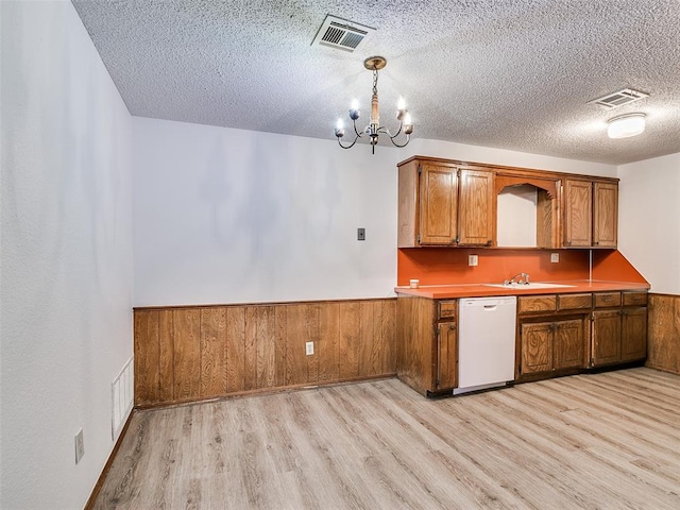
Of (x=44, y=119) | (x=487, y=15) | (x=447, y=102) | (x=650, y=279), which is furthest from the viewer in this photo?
(x=650, y=279)

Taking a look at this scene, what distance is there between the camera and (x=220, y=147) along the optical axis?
3172mm

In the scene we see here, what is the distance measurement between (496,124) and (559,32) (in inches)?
53.4

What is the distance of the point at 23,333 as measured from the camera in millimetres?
1191

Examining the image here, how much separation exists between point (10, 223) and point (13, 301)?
25cm

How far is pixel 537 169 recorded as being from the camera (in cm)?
403

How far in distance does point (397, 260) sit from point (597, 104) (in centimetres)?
210

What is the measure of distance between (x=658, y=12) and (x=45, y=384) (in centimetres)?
304

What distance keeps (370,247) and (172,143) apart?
6.74 ft

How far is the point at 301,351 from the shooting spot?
3393 millimetres

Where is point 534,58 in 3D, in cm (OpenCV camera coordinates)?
(113, -113, 205)

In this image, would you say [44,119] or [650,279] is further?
[650,279]

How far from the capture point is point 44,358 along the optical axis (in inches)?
52.2

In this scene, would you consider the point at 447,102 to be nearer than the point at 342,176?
Yes

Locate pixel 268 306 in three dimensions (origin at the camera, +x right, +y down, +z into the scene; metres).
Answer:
(-0.67, 0.48, 3.30)

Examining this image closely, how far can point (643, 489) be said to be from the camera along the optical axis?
76.2 inches

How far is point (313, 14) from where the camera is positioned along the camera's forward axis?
168 centimetres

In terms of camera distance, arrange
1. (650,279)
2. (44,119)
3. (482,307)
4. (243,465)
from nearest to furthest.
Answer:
(44,119) < (243,465) < (482,307) < (650,279)

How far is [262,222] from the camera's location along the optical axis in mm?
3295

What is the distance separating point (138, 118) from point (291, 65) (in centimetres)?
160

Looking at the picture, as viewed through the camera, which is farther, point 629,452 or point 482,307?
point 482,307

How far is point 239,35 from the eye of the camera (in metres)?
1.84

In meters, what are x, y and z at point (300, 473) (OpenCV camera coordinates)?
(-0.23, 1.29, 2.09)
